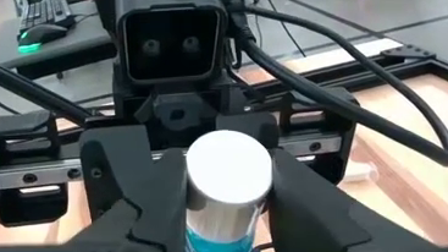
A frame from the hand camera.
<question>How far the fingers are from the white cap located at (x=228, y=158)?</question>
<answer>9 millimeters</answer>
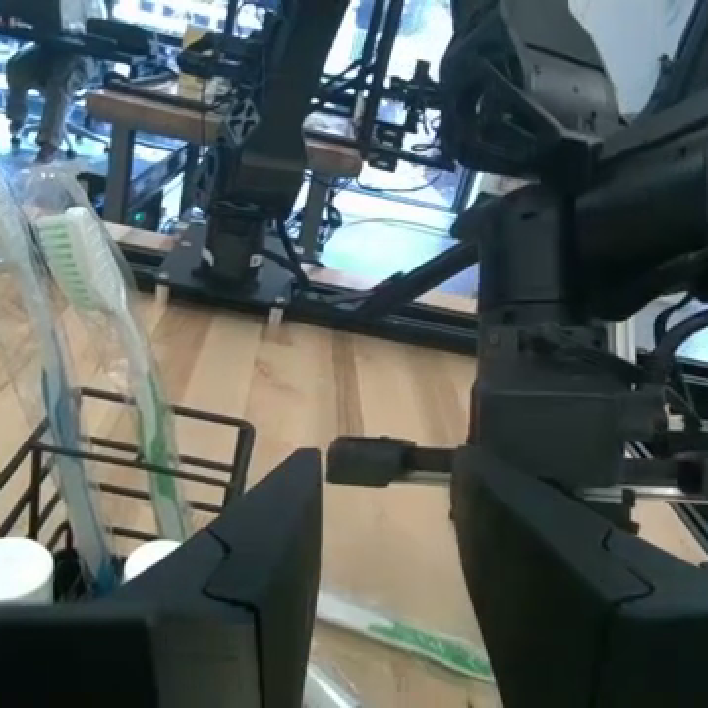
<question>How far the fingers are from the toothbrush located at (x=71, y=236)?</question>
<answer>114 millimeters</answer>
